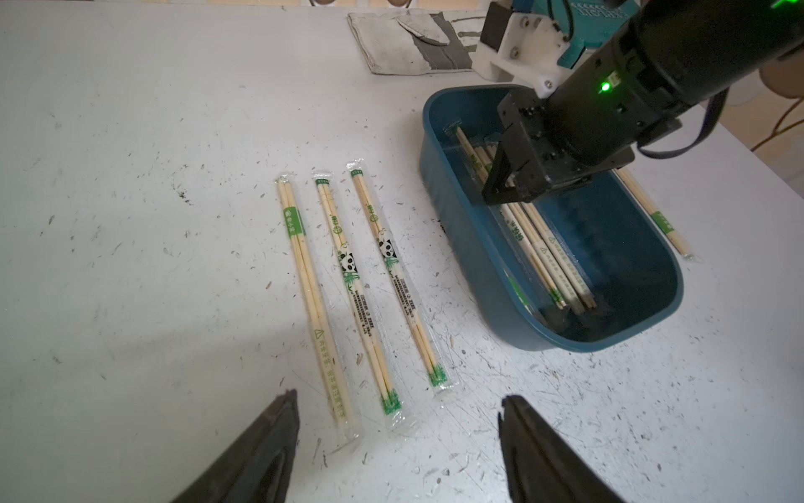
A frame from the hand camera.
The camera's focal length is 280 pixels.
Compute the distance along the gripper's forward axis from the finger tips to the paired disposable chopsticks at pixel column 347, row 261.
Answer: 15.0 cm
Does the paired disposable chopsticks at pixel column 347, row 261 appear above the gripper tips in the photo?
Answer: Yes
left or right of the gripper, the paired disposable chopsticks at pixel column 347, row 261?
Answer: Left
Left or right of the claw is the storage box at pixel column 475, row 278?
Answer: Right
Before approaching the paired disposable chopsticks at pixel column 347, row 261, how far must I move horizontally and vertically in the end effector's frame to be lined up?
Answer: Left by 4.7 cm and down by 3.0 cm
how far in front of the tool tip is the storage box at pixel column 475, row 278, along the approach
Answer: 13.9 cm
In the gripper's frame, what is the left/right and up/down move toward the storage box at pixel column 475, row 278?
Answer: Right by 6.2 cm and down by 3.9 cm
